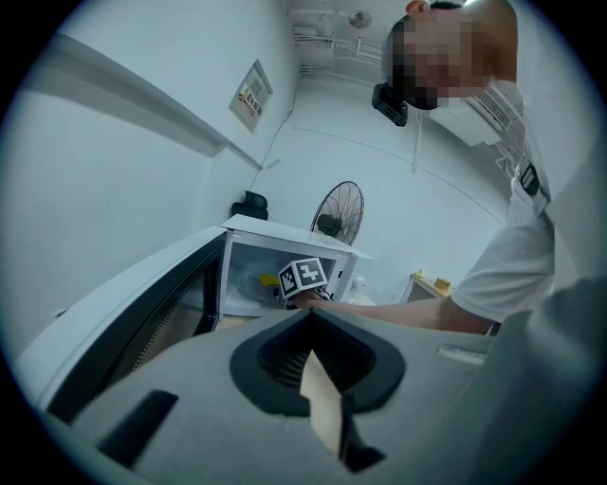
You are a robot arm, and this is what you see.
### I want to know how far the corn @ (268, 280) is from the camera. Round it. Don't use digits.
Forty-six centimetres.

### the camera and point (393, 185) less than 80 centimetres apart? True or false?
False.

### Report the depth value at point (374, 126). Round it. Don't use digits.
One hundred forty-one centimetres.

